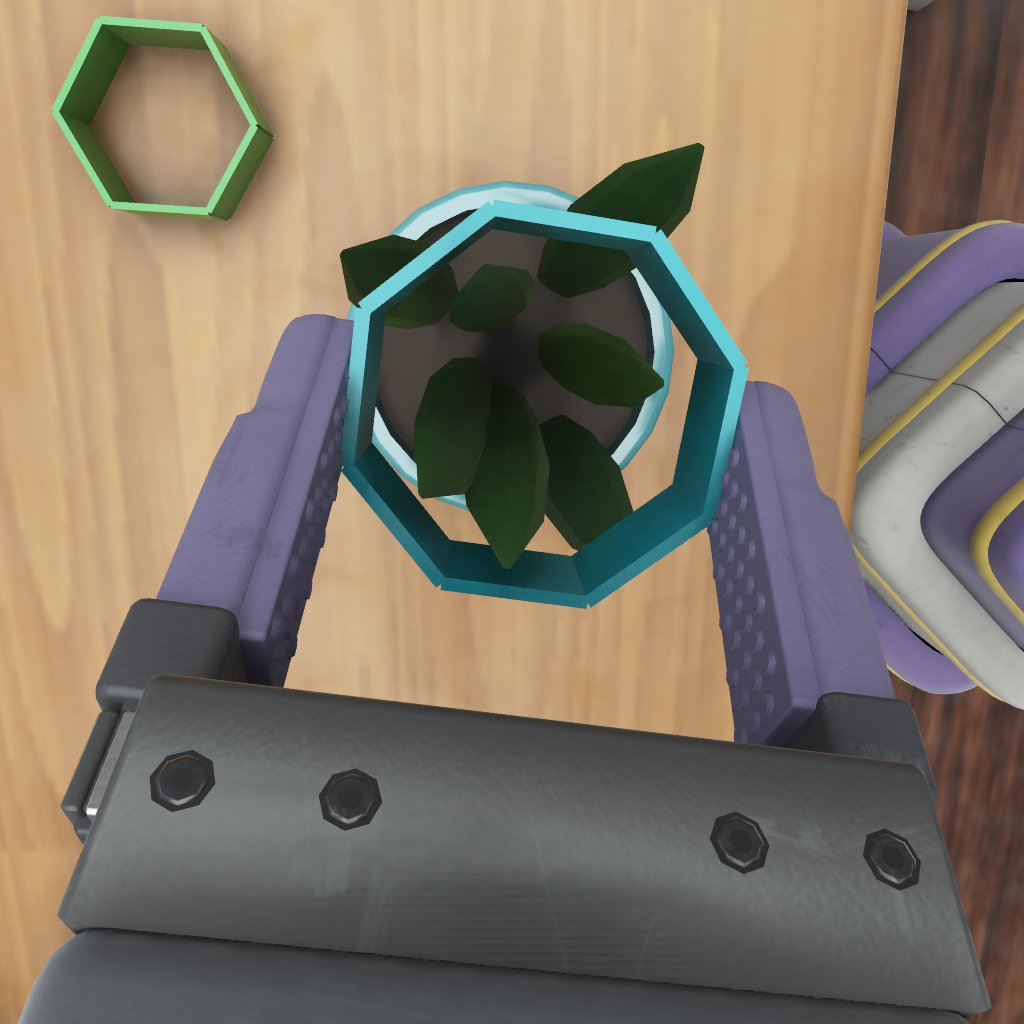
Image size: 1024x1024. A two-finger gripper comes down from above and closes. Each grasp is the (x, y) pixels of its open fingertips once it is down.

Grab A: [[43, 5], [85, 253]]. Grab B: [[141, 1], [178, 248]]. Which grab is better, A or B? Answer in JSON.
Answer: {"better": "B", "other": "slips"}

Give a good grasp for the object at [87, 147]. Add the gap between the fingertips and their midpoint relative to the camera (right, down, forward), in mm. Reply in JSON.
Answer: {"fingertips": [[127, 249], [226, 0]], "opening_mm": 82, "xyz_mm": [-106, -120, 258]}

